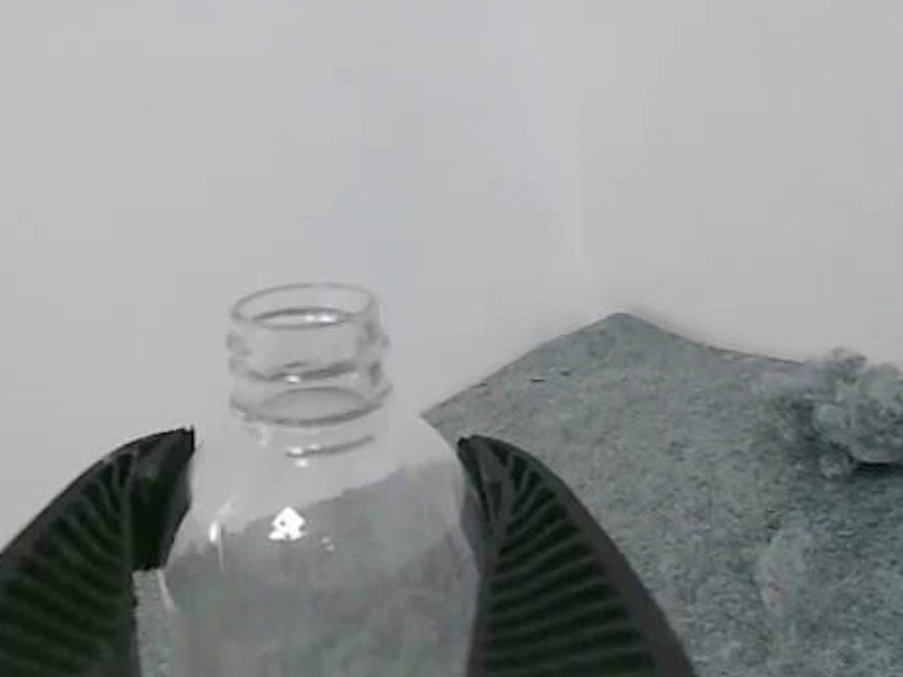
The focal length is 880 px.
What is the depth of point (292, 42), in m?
0.528
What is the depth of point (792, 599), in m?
0.340
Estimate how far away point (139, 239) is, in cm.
48.8
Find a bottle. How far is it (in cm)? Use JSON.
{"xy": [319, 576], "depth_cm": 10.4}
